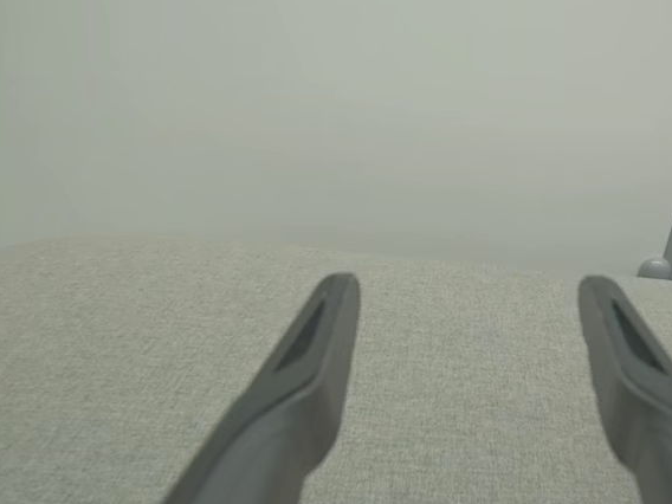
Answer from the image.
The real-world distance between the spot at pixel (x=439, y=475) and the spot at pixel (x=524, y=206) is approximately 50 cm.
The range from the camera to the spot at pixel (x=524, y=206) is 69 cm.
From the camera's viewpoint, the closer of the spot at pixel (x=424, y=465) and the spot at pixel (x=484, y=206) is the spot at pixel (x=424, y=465).
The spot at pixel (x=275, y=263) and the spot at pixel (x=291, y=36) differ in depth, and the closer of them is the spot at pixel (x=275, y=263).
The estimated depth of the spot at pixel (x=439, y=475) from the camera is 24 cm.
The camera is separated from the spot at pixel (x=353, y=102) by 69 cm.
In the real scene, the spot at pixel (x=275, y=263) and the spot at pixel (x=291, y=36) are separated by 34 cm, point to point.
